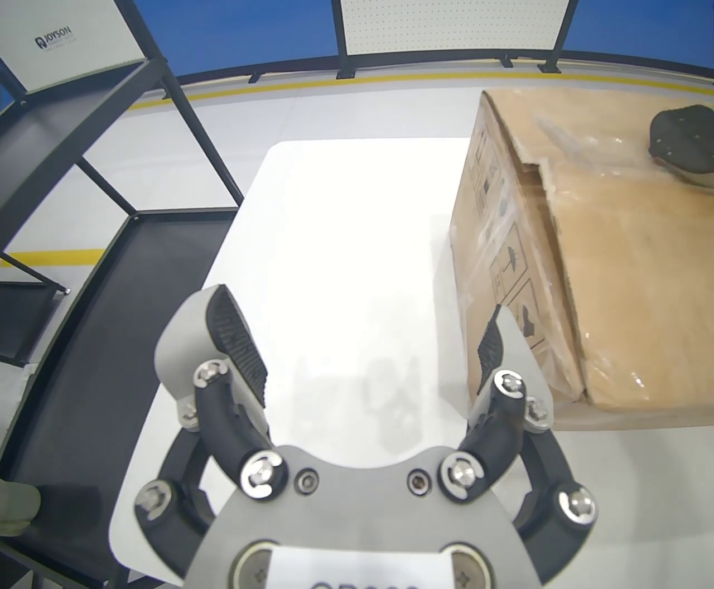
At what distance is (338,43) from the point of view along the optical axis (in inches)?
72.25

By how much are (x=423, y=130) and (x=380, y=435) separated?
1.75 m

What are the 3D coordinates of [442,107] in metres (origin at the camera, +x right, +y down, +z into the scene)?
(0.512, -1.195, 1.658)

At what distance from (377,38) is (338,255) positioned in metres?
2.30

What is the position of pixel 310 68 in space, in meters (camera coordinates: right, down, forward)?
(-0.402, -1.747, 1.979)

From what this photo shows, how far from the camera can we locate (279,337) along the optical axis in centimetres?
29.6

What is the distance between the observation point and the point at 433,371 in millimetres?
263

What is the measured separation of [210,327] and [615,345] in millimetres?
154

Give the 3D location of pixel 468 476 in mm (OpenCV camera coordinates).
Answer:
(24, 41, 58)

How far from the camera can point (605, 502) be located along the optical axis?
0.20m

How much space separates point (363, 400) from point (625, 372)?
20.2 cm

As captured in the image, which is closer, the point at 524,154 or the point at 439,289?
the point at 524,154

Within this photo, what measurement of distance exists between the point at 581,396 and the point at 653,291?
0.202ft

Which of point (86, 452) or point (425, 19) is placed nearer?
point (86, 452)

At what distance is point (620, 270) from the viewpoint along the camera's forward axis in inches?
4.51

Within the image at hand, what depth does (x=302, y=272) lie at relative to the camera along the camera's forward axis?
33.7cm

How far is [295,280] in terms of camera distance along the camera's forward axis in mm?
332

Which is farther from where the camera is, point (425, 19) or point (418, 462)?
point (425, 19)

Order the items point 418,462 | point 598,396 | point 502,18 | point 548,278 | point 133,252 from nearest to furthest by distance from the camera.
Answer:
point 418,462 < point 598,396 < point 548,278 < point 133,252 < point 502,18

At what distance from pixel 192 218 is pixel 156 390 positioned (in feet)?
1.52

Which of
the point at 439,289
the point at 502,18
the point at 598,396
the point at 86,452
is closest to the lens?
the point at 598,396

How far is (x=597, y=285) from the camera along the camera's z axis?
113 mm

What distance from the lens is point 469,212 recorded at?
0.828ft
